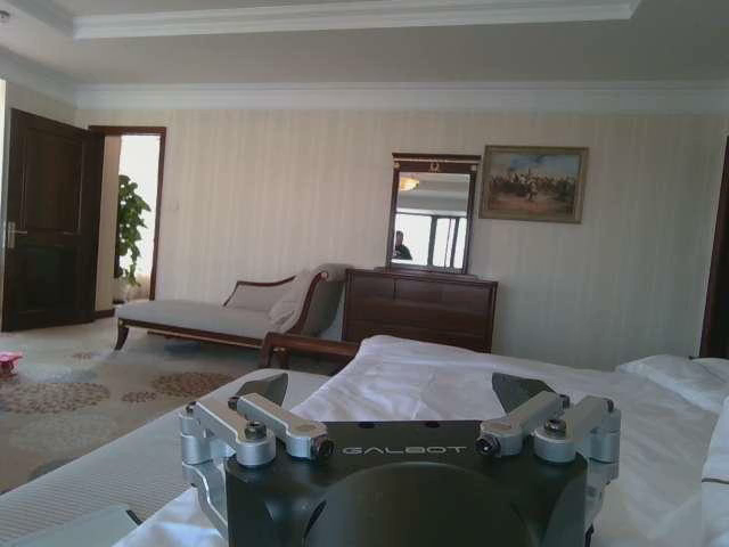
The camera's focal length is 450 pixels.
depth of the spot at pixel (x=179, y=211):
4.43 meters
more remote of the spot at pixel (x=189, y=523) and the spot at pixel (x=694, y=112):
The spot at pixel (x=694, y=112)
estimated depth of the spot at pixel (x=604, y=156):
3.51 meters
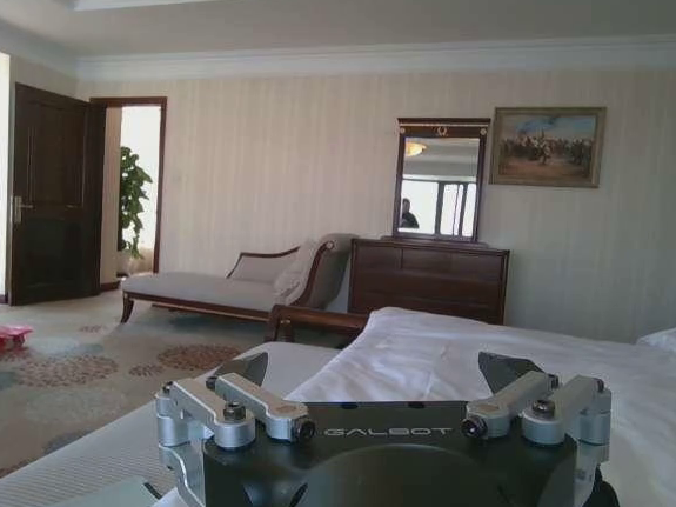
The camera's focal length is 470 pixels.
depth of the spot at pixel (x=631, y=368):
1.30 meters
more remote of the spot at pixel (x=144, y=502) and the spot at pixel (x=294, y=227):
The spot at pixel (x=294, y=227)
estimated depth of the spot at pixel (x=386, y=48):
3.86 meters
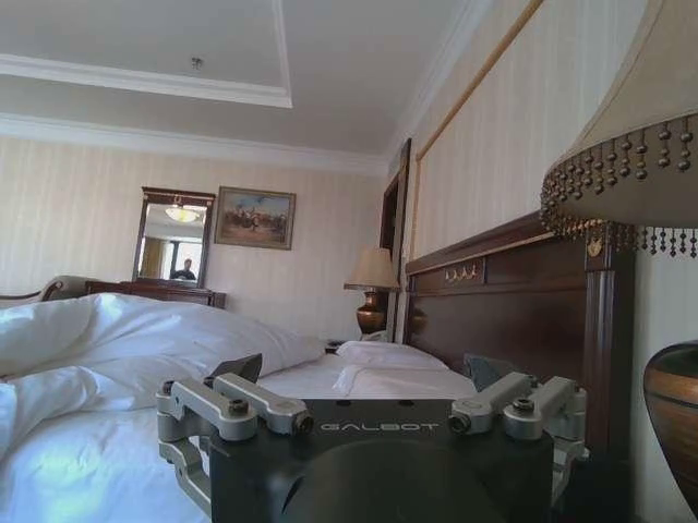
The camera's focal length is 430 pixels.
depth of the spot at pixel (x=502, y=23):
1.74 meters
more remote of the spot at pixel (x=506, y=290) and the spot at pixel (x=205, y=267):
The spot at pixel (x=205, y=267)
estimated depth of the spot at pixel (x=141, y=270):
4.29 meters
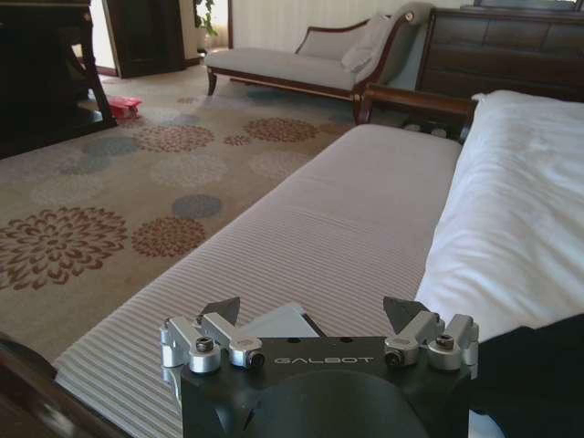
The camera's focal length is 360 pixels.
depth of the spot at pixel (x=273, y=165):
2.21 meters
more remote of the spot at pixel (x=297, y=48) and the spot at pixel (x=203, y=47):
The spot at pixel (x=203, y=47)
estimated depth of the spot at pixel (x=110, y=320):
0.59 meters
